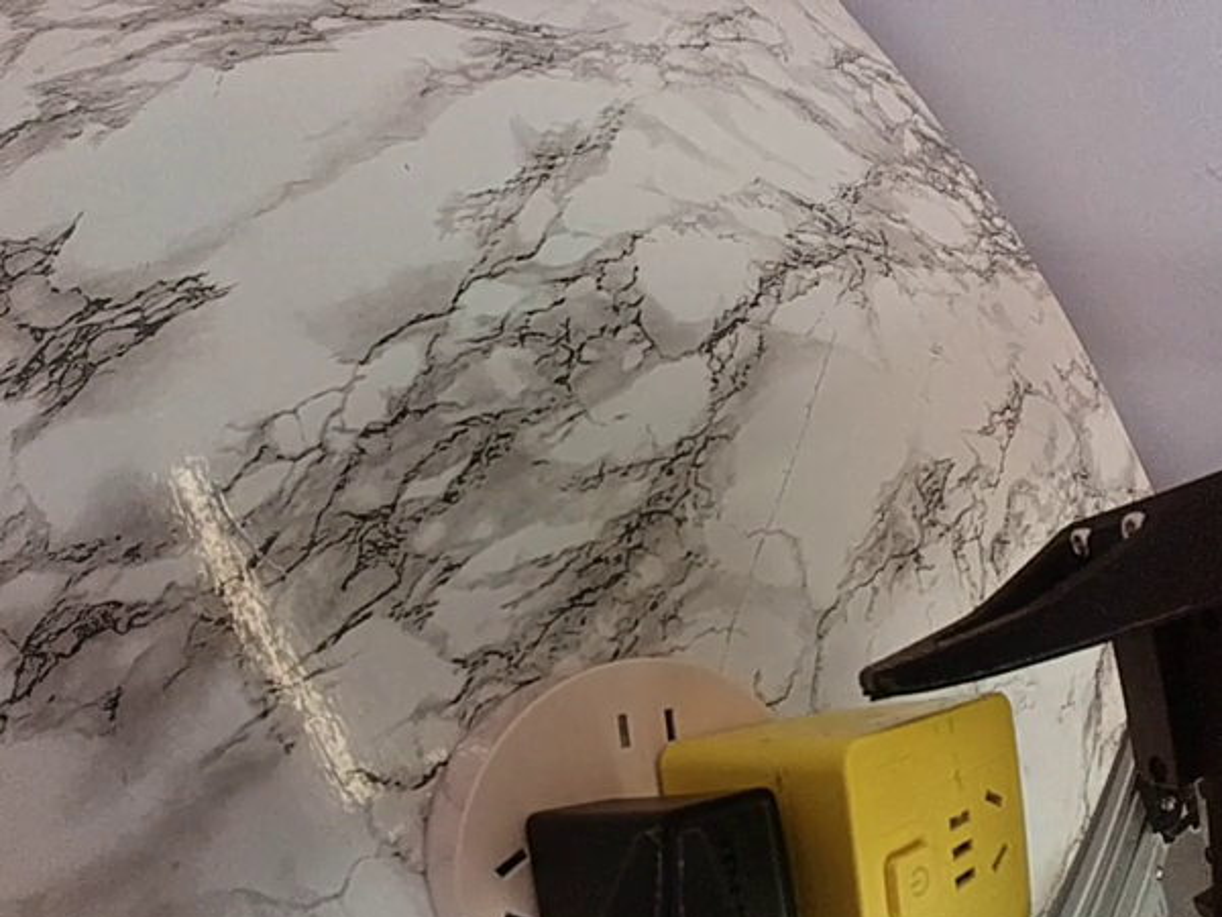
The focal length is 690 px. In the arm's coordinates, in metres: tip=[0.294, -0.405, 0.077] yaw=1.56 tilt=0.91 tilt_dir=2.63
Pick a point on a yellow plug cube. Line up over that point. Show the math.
Yellow plug cube: at (899, 795)
Going straight down, the gripper lands at: (587, 836)
Gap right in the picture ≈ 0.044 m
Gap up in the picture ≈ 0.006 m
Picture right, in the arm's axes = (cos(yaw), sin(yaw)) = (cos(1.56), sin(1.56)) = (0.011, 1.000)
Picture up, in the arm's axes = (-sin(yaw), cos(yaw)) = (-1.000, 0.011)
Move = gap right * picture right + gap up * picture up = 0.044 * (0.011, 1.000) + 0.006 * (-1.000, 0.011) = (-0.006, 0.044) m
New position = tip + move = (0.294, -0.405) + (-0.006, 0.044) = (0.288, -0.361) m
Length of the move = sqrt((-0.006)^2 + 0.044^2) = 0.044 m
Lined up before moving (within 0.02 m)? 0.044 >= 0.02, so no
